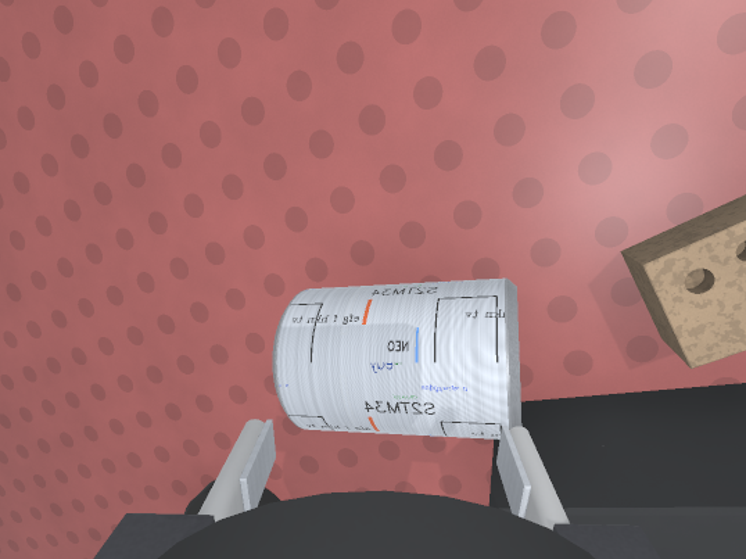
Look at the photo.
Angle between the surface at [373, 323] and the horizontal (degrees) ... 46
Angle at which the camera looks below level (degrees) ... 68
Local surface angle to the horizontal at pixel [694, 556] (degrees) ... 0
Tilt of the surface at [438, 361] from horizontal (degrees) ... 20
